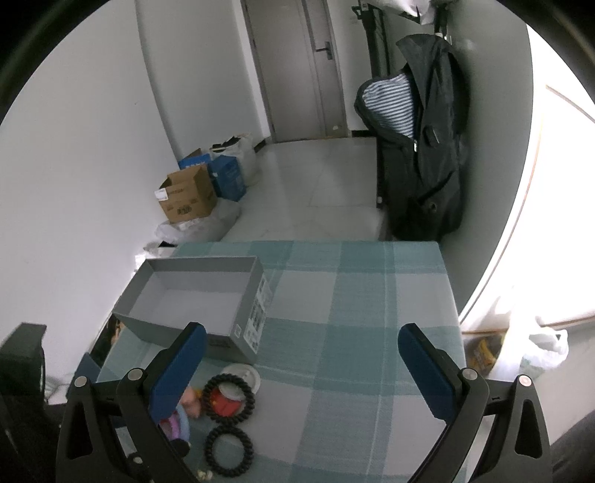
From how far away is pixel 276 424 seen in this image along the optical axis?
15.8cm

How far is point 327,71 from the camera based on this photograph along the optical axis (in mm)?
1641

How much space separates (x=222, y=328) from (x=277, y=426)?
125mm

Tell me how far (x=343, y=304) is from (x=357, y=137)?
7.491ft

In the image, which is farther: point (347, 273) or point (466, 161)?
point (466, 161)

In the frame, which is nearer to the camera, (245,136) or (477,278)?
(477,278)

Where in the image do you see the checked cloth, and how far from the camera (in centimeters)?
(357, 297), 24.5 centimeters

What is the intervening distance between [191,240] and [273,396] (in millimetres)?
970

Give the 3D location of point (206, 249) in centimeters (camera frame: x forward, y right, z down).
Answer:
(35.9, -16.3, -1.4)

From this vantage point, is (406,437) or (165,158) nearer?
(406,437)

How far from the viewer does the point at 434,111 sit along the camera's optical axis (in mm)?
282

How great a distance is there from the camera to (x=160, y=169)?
3.246 ft

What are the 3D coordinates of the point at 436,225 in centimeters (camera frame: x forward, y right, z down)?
(40.2, 26.5, -6.6)

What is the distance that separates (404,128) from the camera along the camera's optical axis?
0.34 meters

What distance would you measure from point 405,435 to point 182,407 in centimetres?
20.0

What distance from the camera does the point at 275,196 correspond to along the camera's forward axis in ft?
4.38

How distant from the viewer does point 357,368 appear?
187mm

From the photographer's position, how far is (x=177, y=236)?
3.327 ft
